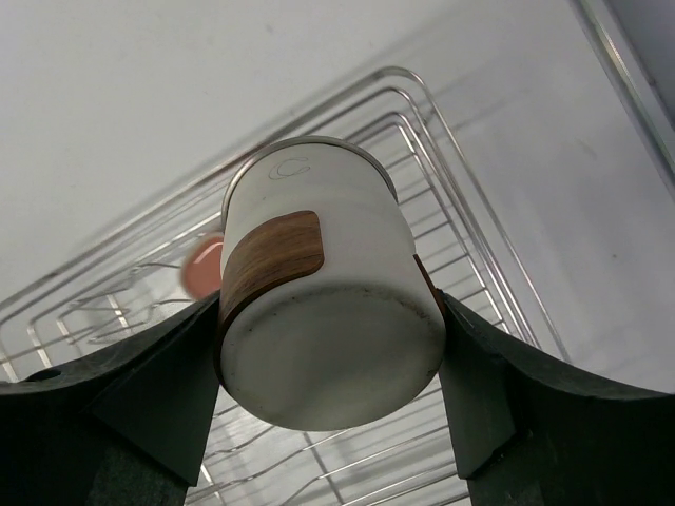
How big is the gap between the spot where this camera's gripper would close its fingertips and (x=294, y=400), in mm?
37

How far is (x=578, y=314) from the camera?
0.340 metres

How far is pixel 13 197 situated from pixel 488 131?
18.16 inches

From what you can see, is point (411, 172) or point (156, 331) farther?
point (411, 172)

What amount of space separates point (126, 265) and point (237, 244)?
0.321m

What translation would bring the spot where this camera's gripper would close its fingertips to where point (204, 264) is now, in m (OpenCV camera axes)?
(-0.079, -0.010, 0.097)

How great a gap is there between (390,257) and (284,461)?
0.352 m

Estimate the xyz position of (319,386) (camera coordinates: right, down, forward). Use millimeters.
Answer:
(-8, 40, 122)

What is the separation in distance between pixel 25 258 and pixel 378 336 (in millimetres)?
455

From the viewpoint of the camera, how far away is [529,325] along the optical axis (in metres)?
0.346

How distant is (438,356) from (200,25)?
0.370 m

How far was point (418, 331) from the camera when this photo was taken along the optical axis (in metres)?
0.113

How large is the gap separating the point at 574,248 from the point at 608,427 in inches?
12.87

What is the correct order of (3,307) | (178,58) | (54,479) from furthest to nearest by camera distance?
(3,307), (178,58), (54,479)

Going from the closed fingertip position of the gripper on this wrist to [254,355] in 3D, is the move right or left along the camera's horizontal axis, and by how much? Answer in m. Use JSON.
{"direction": "left", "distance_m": 0.020}

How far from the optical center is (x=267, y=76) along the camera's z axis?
1.183 ft

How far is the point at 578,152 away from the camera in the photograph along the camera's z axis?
0.328 meters

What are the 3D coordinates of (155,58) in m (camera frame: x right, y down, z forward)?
(-0.174, -0.175, 0.375)

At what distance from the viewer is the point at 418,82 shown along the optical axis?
34.2 centimetres

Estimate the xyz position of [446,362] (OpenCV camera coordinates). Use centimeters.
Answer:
(3.1, 3.4, 12.6)

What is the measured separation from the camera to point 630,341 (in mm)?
336

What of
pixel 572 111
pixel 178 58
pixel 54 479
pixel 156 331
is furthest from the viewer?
pixel 178 58

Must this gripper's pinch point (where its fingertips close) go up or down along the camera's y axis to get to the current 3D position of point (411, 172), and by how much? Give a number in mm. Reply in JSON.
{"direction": "up", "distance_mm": 84}

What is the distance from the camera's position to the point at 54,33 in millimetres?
387

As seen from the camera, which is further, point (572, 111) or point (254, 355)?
point (572, 111)

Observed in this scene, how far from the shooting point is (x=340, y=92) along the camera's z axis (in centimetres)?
35.2

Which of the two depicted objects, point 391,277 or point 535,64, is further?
point 535,64
